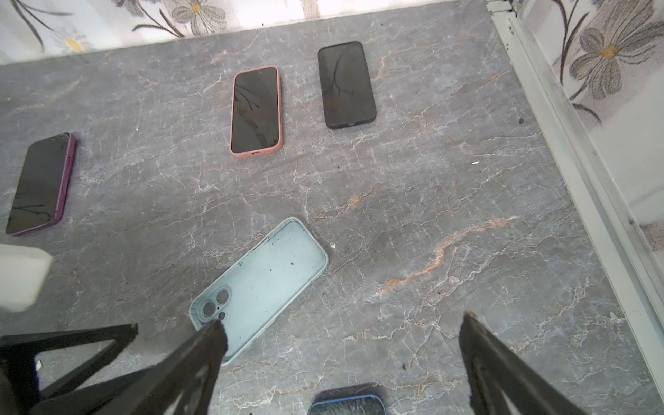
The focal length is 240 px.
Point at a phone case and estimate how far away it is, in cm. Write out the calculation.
Position in the image: (247, 297)
Opposite edges: (235, 263), (279, 313)
Apparent size = √((279 − 235)² + (313 − 263)²) = 67 px
Actual size ≈ 7.8 cm
Distance = focal length × actual size / apparent size = 240 × 7.8 / 67 = 27.9 cm
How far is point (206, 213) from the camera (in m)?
0.306
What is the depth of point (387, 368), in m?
0.226
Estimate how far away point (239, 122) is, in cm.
34.6
